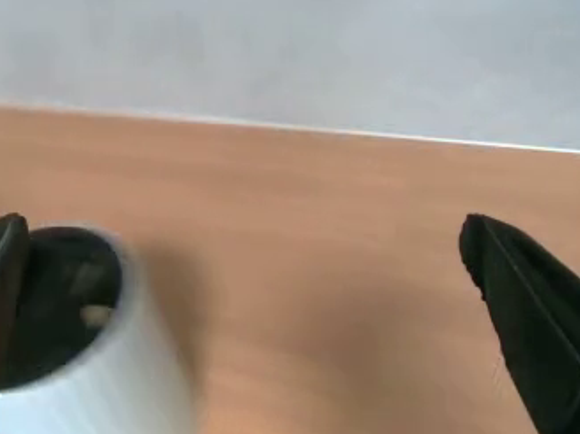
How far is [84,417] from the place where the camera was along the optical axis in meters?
0.35

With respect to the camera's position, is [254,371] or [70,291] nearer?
[70,291]

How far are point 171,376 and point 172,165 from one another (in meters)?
0.43

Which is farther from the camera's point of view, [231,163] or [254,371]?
[231,163]

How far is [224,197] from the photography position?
0.76 meters

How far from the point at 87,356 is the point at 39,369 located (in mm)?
30

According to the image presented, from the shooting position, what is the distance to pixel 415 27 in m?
0.68

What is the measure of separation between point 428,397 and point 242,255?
0.26 meters

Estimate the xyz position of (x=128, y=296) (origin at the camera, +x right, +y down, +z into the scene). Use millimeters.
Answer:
(-105, 52, 370)

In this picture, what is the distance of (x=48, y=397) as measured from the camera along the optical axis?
330 mm

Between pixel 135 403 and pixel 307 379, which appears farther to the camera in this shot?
pixel 307 379

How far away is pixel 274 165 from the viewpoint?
0.80 metres

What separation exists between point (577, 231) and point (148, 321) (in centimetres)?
48.4

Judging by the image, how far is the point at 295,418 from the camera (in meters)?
0.52

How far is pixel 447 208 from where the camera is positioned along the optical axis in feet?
2.32

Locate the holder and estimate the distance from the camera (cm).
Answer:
[93,395], 35.1 cm

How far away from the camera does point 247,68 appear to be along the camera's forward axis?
777 millimetres

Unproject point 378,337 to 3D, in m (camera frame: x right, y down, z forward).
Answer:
(0.084, 0.117, 0.578)
